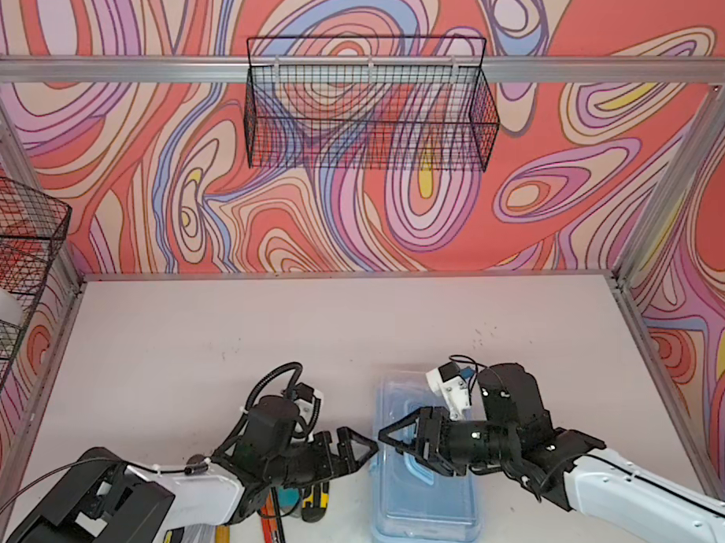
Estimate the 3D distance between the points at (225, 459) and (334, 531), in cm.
25.5
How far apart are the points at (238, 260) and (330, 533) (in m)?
0.625
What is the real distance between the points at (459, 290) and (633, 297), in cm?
39.7
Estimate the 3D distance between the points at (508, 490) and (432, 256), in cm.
53.5
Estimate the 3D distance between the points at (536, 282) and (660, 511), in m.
0.814
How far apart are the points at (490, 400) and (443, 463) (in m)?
0.117
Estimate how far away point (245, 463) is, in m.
0.745
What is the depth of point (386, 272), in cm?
128.2
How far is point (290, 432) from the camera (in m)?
0.754
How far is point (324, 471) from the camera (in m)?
0.802
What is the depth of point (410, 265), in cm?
127.3
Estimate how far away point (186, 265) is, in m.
1.255
